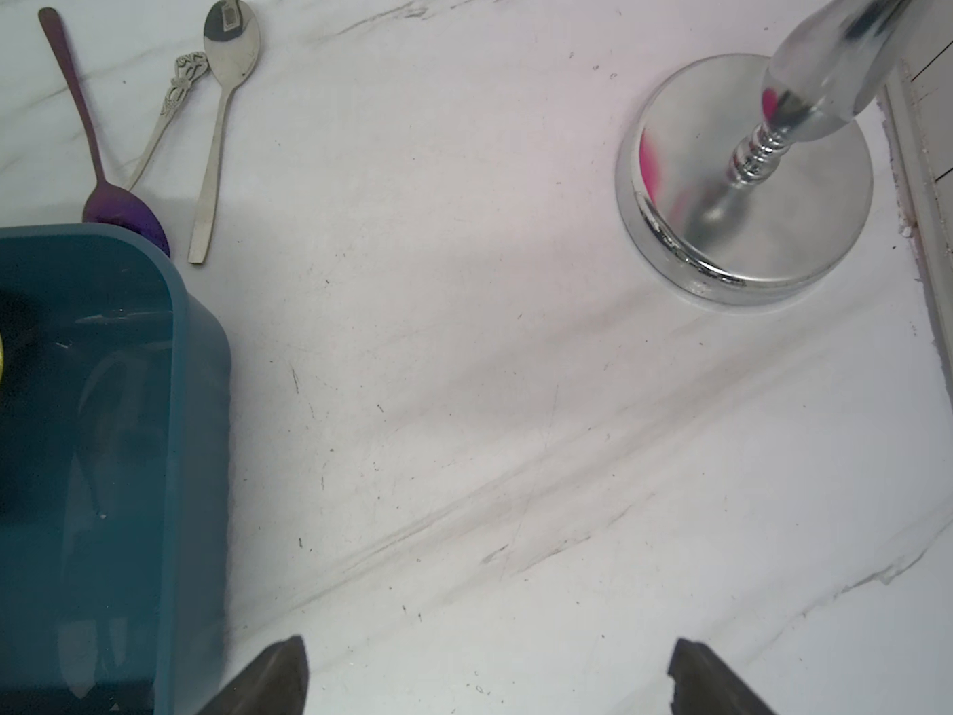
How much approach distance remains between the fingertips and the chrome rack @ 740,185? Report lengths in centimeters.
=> Approx. 23 centimeters.
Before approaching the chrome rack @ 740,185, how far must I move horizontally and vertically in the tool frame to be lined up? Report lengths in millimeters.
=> The gripper should go 147 millimeters right and 78 millimeters up.
